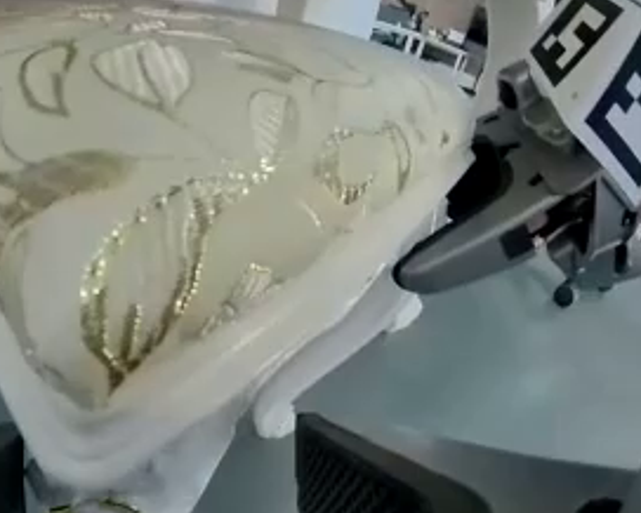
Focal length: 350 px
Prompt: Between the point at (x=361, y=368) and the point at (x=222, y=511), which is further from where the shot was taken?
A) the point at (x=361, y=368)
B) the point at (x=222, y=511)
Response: A

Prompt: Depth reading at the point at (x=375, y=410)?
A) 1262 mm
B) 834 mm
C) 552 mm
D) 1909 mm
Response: C

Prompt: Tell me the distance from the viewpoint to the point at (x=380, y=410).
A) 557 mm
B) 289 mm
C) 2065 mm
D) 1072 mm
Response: A

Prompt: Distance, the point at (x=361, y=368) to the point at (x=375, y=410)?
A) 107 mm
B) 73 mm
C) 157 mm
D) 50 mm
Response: B

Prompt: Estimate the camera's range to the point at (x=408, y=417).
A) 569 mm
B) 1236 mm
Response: A

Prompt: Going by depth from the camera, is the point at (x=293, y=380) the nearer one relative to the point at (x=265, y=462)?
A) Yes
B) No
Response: A

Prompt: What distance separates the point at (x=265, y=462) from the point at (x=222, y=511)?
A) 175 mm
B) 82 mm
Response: B

